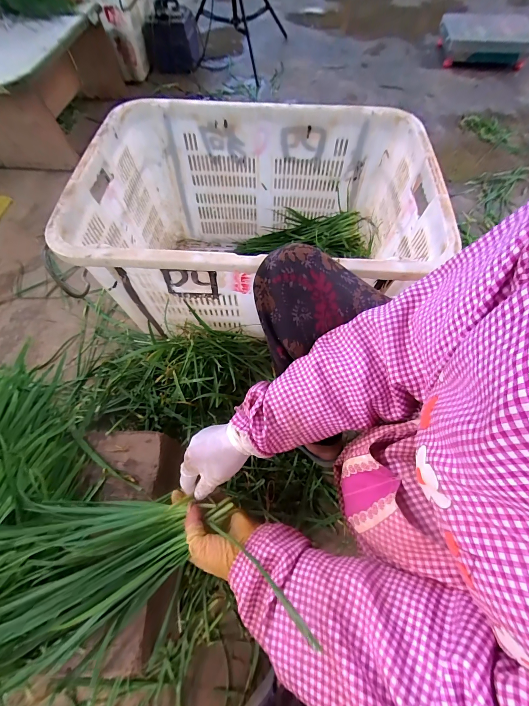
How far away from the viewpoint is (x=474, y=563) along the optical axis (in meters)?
0.184

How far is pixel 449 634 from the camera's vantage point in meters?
0.227

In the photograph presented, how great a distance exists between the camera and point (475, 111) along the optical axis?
1360 millimetres

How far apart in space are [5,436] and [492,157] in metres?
1.755

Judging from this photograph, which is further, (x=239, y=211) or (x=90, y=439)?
(x=239, y=211)

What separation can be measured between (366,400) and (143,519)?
1.051 feet

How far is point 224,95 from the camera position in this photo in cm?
131.8

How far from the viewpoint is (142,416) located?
2.255 ft

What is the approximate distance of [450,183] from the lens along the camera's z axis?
43.75 inches

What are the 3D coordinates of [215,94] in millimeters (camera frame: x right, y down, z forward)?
(-226, -1199, 1354)

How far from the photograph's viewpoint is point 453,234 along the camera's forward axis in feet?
1.558

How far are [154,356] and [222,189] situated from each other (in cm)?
52.7

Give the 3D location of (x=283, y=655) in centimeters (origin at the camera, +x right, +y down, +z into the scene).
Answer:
(1.7, 27.1, 26.2)

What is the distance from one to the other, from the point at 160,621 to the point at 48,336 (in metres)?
0.723

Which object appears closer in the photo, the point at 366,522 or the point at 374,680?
the point at 374,680

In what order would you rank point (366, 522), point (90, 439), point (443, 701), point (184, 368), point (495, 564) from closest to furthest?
1. point (495, 564)
2. point (443, 701)
3. point (366, 522)
4. point (90, 439)
5. point (184, 368)

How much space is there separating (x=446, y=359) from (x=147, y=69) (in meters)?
1.768

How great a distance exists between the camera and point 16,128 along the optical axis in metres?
0.929

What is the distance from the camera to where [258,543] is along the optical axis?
1.043ft

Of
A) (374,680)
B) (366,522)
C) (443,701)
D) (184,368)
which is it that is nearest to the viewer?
(443,701)

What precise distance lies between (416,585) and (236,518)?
20.3 centimetres

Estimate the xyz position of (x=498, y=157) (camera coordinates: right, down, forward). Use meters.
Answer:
(0.946, -0.790, 1.181)

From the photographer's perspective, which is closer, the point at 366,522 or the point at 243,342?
the point at 366,522
